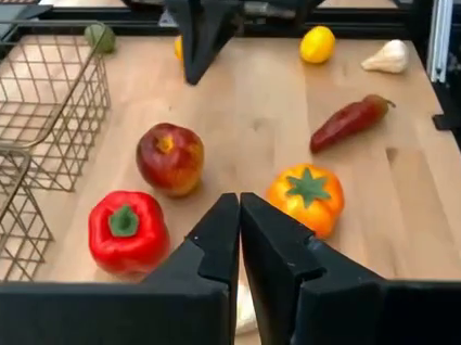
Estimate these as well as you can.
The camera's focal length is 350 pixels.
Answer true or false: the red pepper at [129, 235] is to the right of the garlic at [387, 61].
false
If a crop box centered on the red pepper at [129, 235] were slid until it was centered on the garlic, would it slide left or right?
right
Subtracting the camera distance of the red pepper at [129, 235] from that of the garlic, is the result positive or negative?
positive
